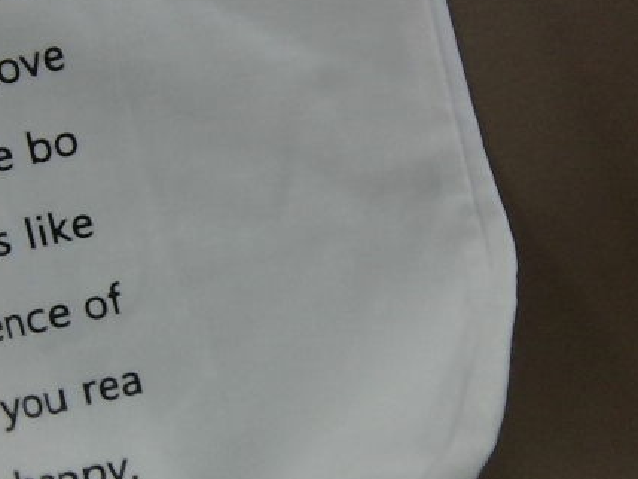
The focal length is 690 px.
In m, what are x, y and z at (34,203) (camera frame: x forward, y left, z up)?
(0.181, 0.076, 0.010)

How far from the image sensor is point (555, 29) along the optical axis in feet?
0.597

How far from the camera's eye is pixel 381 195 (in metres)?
0.181

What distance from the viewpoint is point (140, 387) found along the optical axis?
18.2 centimetres

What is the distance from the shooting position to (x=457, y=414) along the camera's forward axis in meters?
0.171

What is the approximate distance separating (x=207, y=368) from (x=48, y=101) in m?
0.083

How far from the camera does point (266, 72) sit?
18.0 cm

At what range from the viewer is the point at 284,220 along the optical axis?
7.15 inches

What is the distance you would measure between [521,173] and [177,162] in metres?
0.090

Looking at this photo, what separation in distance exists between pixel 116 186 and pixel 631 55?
0.454 feet

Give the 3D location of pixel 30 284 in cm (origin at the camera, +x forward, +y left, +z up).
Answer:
(18.2, 7.7, -1.2)

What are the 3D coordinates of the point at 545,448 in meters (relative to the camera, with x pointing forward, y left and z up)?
(0.183, -0.059, -0.055)

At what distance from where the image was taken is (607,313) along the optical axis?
18.2 centimetres

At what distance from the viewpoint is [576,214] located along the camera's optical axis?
182mm

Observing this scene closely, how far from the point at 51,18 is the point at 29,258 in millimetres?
64

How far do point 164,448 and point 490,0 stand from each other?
0.146 meters

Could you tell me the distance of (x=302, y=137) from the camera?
18.1 cm

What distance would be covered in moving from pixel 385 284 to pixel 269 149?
1.85 inches
